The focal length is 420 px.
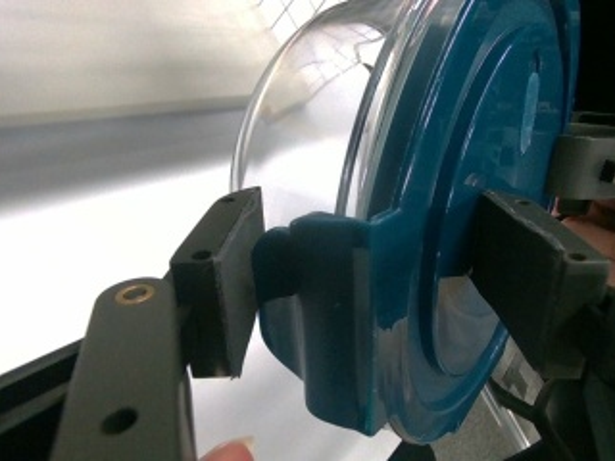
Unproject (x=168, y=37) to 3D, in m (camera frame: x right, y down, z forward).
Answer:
(-0.102, -0.142, 0.316)

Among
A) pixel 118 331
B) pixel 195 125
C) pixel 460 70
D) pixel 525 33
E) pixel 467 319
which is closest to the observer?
pixel 118 331

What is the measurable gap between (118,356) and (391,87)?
0.070 meters

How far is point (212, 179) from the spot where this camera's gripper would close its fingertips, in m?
0.220

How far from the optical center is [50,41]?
26.2cm

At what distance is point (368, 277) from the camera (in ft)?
0.269

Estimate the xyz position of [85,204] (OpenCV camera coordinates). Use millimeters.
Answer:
(-127, -15, 251)

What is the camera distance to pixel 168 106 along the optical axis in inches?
11.69

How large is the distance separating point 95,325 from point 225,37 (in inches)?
13.25

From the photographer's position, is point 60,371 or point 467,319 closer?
point 60,371

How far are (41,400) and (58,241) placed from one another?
19.3 cm

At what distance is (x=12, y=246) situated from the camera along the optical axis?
22.2 centimetres

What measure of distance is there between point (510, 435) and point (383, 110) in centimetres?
176.1

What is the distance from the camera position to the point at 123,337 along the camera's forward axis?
6.5 cm

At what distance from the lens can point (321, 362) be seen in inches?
3.70

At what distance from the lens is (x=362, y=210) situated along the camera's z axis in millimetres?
89

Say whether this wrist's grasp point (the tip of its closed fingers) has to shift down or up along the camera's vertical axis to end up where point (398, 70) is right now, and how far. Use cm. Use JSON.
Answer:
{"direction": "up", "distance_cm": 2.9}

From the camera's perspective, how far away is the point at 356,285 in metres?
0.084

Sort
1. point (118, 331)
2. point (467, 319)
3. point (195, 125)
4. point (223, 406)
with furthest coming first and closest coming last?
1. point (195, 125)
2. point (223, 406)
3. point (467, 319)
4. point (118, 331)

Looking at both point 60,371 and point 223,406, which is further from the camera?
point 223,406

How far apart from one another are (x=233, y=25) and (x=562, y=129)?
0.966 feet

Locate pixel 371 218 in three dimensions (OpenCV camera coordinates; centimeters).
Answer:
(1.3, -0.2, 8.1)

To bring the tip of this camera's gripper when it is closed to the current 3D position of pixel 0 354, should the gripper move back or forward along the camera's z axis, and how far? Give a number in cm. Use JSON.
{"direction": "forward", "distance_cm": 9.6}

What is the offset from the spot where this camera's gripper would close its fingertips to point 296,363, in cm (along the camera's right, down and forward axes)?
(-1.7, 3.9, 0.3)

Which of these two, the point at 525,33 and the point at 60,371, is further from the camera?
the point at 525,33

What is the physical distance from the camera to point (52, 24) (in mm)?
267

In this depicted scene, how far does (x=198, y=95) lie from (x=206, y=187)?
0.230 ft
